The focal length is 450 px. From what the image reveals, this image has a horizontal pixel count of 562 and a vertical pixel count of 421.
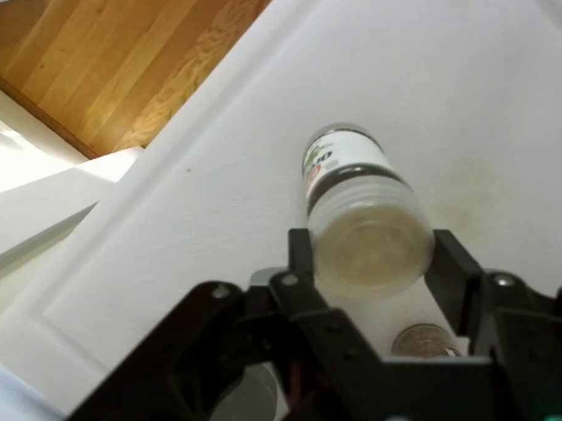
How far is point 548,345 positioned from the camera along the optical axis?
91 mm

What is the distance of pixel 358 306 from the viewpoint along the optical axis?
1.018 ft

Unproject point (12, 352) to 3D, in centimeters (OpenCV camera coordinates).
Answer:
(-19.8, 10.5, 33.6)

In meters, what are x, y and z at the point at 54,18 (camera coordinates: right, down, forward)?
(-0.605, -0.514, 1.217)

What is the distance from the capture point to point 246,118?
0.281 metres

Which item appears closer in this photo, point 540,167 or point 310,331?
point 310,331

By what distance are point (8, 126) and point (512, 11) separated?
1.206 m

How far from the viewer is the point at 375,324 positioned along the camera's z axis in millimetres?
313

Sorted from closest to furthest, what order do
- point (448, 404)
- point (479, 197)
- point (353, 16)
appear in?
point (448, 404) < point (353, 16) < point (479, 197)

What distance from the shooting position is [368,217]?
15.9cm

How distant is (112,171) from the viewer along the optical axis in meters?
1.019

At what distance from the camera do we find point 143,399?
3.28 inches

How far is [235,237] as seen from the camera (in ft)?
0.989

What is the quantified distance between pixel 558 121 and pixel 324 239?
199 millimetres

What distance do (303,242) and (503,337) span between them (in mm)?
71

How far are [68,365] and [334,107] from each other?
266 mm

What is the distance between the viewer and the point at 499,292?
11.8 cm

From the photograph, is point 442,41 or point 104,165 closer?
point 442,41

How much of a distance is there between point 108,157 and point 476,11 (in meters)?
0.963

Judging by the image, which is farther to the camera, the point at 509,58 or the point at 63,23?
the point at 63,23

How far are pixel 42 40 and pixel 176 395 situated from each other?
1.398m

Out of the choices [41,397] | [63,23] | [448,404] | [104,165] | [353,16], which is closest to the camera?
[448,404]

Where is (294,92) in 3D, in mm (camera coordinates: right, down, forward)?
(8, -72, 275)
